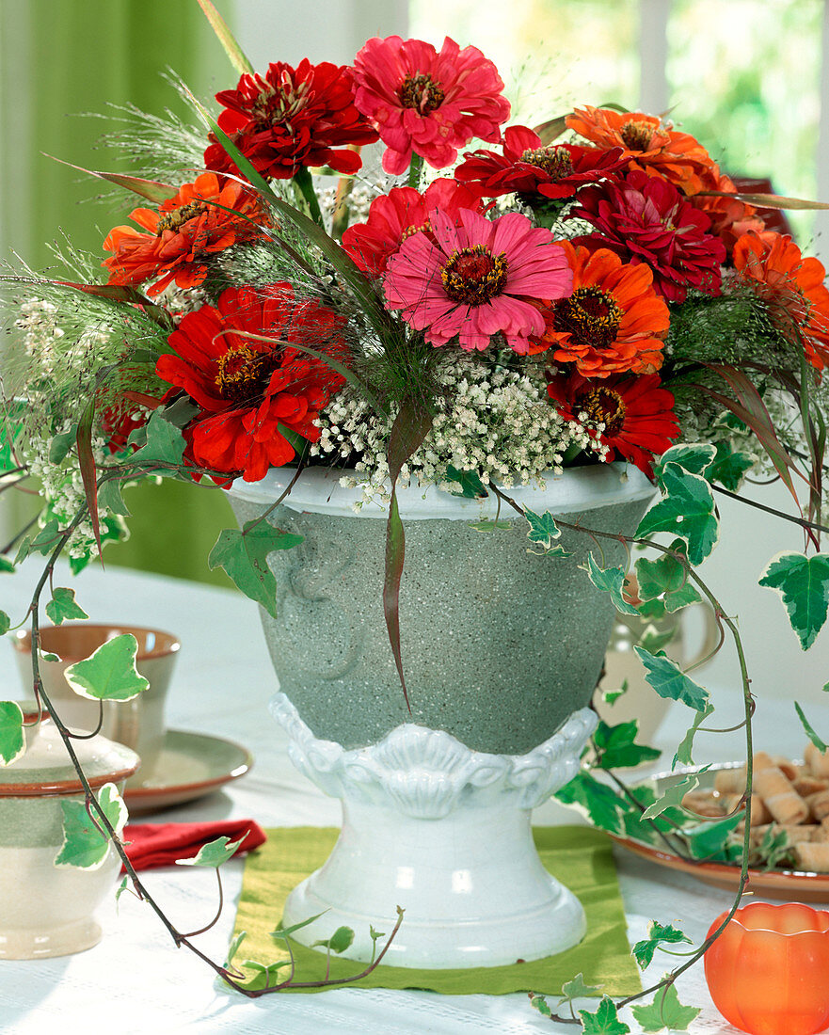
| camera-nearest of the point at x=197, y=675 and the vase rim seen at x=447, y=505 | The vase rim seen at x=447, y=505. |
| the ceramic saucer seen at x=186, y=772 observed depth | 1085 mm. |
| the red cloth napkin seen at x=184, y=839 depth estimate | 993 mm. |
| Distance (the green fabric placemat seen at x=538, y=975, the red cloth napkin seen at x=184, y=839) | 222 mm. |
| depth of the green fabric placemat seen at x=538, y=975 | 871 mm. |
